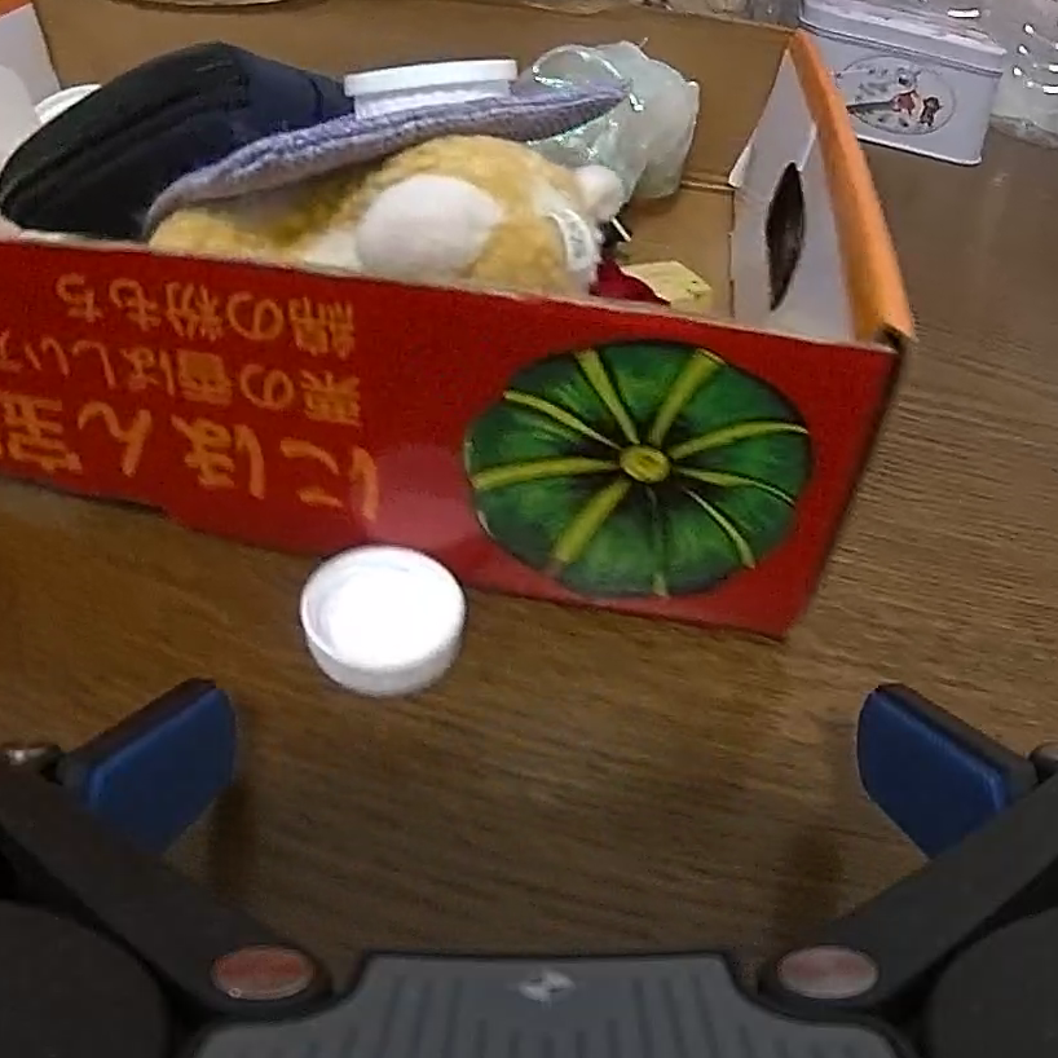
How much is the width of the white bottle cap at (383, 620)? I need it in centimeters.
3.1 cm
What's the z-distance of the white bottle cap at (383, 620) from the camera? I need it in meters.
0.173 m
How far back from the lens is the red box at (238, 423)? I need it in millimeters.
172 mm
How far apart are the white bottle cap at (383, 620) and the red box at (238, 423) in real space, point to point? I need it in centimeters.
4.5 cm
